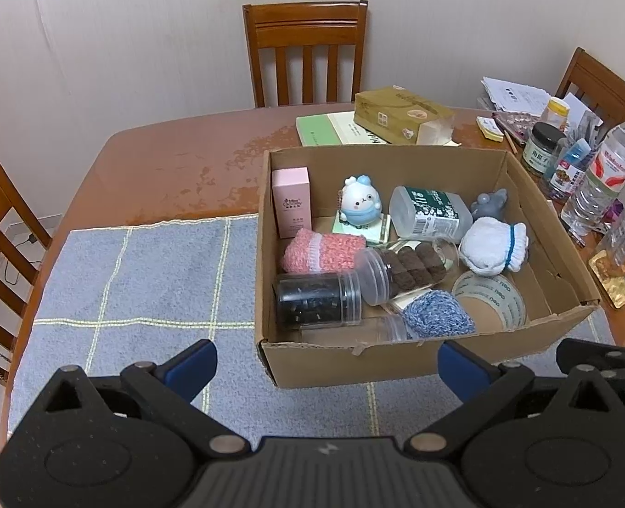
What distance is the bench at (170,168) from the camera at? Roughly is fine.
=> 20 in
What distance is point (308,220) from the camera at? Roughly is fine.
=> 15 in
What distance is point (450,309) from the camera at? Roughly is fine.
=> 10 in
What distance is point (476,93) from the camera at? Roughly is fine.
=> 44 in
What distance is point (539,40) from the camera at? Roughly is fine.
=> 35 in
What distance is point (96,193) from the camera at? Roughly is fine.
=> 19 in
